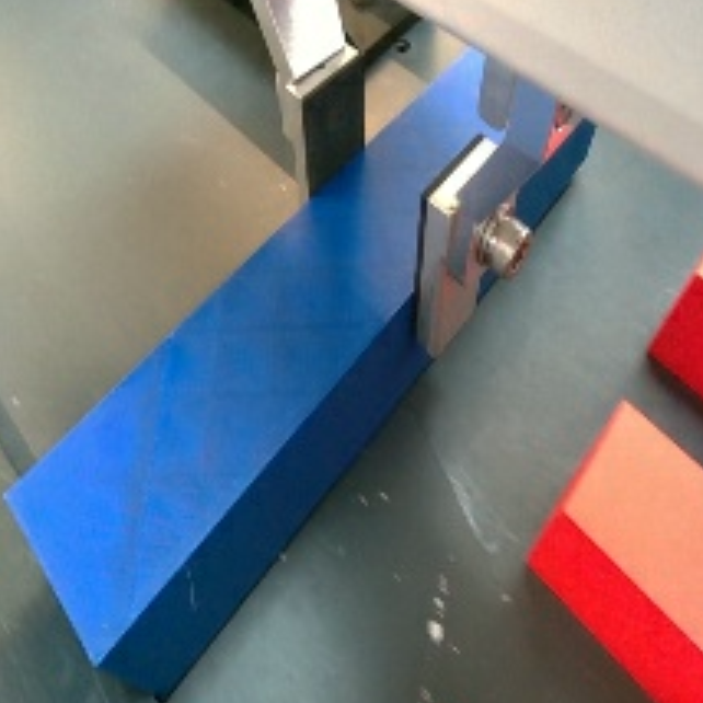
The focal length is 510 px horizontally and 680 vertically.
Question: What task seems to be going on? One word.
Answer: Grasping

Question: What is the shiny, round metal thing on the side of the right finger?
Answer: It is a bolt.

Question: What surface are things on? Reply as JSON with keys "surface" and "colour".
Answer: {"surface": "flat, scuffed surface", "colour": "grey-green"}

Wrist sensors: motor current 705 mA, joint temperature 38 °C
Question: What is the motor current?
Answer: 705 mA

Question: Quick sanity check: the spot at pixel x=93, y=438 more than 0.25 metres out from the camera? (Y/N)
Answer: N.

